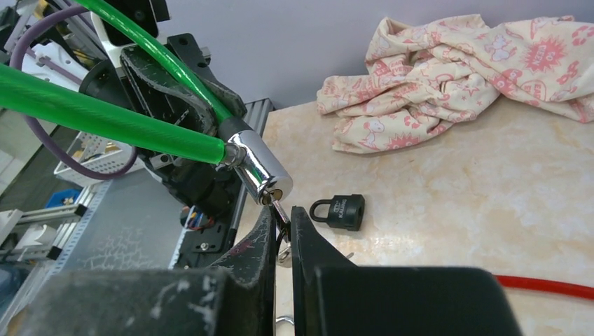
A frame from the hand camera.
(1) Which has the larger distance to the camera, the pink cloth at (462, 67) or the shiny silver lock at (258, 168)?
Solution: the pink cloth
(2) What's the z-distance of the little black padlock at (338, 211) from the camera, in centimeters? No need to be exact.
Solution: approx. 47 cm
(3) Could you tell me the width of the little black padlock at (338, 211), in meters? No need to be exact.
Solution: approx. 0.05 m
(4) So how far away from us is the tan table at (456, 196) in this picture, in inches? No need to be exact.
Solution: approx. 17 in
